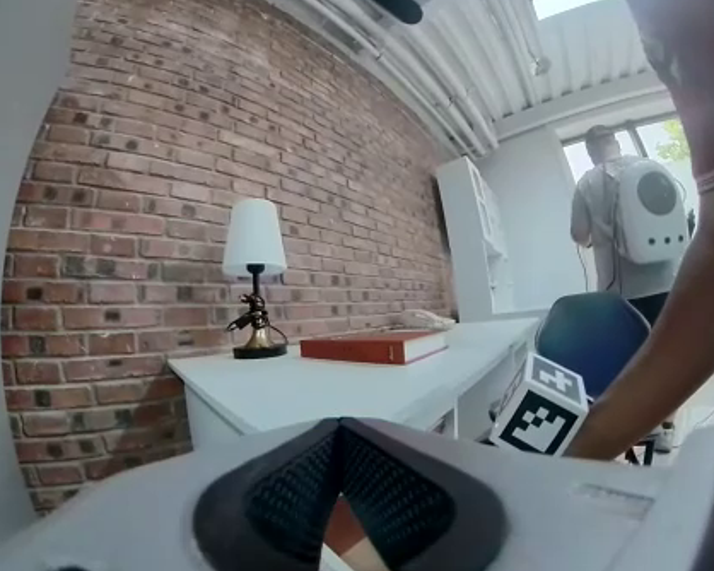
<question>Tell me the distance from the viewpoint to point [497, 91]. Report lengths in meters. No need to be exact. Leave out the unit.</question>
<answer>2.24</answer>
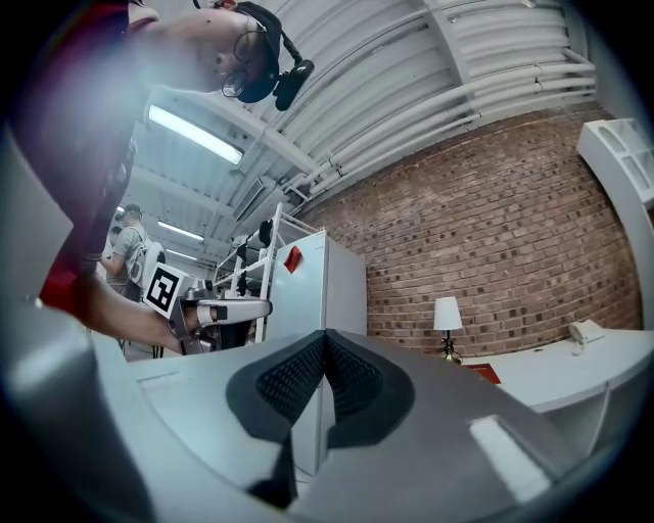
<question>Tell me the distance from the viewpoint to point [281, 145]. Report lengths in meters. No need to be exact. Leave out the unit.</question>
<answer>1.50</answer>
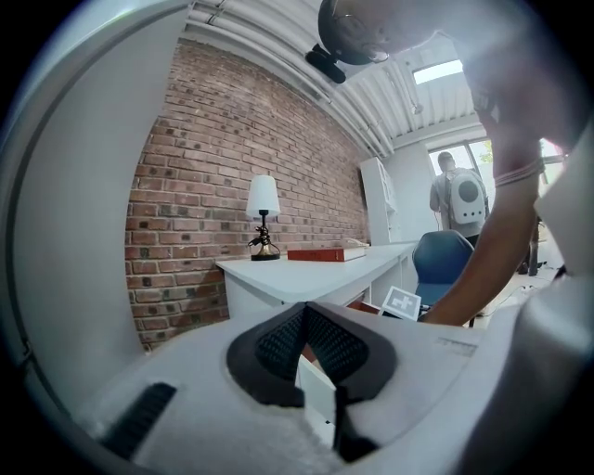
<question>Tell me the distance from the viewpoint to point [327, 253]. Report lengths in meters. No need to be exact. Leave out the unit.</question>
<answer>0.42</answer>
